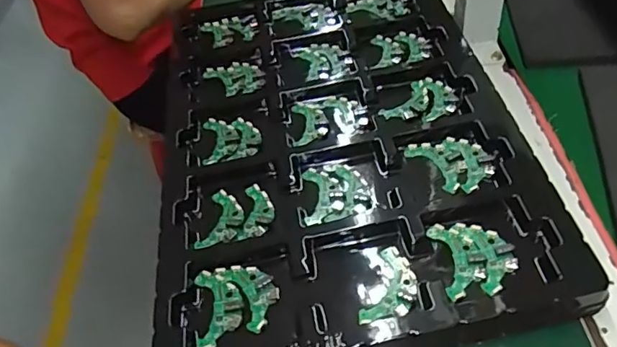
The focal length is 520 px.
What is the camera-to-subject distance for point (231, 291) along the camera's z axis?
37.9 cm

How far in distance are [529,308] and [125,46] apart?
75.9 cm

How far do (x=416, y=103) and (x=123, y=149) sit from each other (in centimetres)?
145.6

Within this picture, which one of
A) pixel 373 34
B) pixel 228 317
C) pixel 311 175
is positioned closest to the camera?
pixel 228 317

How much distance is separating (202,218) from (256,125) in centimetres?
11.0

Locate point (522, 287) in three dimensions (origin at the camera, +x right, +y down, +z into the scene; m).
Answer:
(0.146, 0.078, 0.341)

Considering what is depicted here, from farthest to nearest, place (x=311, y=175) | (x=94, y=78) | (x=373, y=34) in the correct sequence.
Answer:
(x=94, y=78) > (x=373, y=34) > (x=311, y=175)

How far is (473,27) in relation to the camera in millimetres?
539

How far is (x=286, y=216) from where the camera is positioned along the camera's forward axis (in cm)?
41.7

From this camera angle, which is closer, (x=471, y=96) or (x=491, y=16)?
(x=471, y=96)

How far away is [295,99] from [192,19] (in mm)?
200

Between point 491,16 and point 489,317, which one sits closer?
point 489,317

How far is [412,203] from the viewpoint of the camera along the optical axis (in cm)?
39.1

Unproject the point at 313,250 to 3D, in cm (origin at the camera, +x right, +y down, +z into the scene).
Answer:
(0.4, 5.8, 38.9)

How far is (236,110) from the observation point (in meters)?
0.507

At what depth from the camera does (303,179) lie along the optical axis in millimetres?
444

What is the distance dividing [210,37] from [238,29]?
0.033 metres

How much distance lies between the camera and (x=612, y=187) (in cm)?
40.5

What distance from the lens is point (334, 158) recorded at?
451mm

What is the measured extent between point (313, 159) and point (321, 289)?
0.123 meters

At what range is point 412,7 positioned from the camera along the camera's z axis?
58.4cm

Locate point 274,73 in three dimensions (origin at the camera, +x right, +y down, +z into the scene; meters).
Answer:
(-0.034, -0.104, 0.544)

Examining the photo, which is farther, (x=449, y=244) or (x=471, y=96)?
(x=471, y=96)
